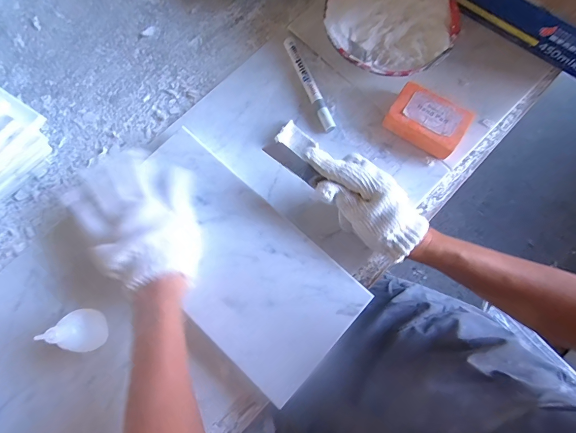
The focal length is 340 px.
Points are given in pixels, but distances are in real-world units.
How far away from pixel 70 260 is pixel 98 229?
0.279 feet

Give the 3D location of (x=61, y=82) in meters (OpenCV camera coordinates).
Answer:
(-0.324, -0.192, 0.484)

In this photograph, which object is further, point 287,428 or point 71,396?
point 287,428

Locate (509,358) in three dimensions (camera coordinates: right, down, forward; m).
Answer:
(0.262, 0.168, 0.401)

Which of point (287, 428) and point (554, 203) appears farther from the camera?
point (554, 203)

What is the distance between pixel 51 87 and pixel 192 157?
0.26m

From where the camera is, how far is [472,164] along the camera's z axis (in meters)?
0.45

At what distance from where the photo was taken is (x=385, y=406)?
360 millimetres

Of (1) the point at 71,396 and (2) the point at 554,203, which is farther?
(2) the point at 554,203

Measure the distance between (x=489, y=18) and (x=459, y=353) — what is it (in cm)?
44.5

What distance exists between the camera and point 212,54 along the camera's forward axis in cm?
49.0

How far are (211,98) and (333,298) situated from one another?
0.31m

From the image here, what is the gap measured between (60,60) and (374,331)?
589 mm

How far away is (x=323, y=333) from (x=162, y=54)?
17.32 inches

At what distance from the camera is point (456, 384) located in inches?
14.38

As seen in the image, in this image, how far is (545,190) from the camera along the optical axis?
1318 mm

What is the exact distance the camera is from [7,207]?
44.1cm

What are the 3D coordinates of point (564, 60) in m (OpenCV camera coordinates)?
(0.365, -0.205, 0.446)

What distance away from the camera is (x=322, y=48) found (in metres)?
0.48

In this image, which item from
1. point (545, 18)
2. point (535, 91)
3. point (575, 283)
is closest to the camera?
point (575, 283)

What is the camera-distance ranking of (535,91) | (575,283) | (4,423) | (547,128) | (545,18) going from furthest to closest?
(547,128), (535,91), (545,18), (4,423), (575,283)

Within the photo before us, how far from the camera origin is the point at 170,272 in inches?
13.13

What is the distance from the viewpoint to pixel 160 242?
341 millimetres
